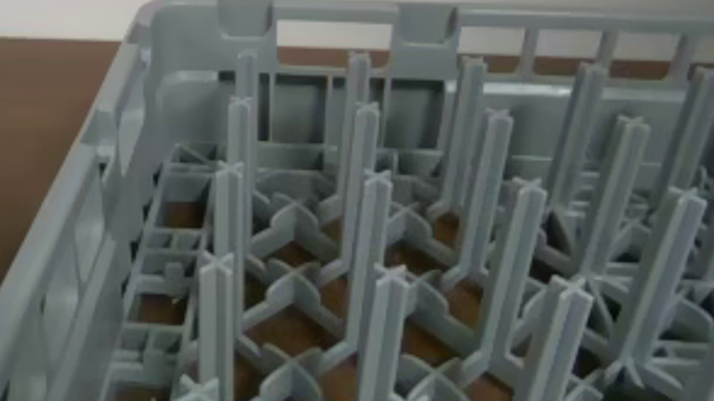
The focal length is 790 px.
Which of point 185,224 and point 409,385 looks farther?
point 185,224

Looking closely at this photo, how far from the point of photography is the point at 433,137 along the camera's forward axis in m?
0.467

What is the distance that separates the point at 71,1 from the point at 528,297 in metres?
0.414

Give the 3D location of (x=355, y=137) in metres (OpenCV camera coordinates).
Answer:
(-0.002, -0.032, 0.396)

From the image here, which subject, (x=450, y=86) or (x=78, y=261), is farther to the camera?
(x=450, y=86)

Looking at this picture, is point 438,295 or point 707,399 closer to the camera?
point 707,399

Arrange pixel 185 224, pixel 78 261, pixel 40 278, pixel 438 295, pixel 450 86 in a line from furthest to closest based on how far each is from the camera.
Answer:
1. pixel 450 86
2. pixel 185 224
3. pixel 438 295
4. pixel 78 261
5. pixel 40 278

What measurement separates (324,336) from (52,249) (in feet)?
0.480

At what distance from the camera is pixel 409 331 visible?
35.8cm

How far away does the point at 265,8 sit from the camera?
420 mm

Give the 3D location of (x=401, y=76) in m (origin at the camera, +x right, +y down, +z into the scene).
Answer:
(0.023, -0.069, 0.444)

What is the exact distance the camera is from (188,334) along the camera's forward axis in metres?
0.330

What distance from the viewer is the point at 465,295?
0.378 metres

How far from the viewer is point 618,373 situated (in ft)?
1.117

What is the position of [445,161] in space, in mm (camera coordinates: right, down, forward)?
(45, -22, 442)

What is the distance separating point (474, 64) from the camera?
1.415 feet

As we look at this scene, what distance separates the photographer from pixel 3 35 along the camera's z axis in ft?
1.952

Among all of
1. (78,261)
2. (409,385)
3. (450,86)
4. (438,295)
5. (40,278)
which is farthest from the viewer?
(450,86)

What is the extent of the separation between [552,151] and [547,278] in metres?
0.099

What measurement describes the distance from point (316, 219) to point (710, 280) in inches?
7.02

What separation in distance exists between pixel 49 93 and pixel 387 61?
0.246 meters

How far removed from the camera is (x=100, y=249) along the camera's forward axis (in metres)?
0.293

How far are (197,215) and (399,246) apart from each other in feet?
0.342
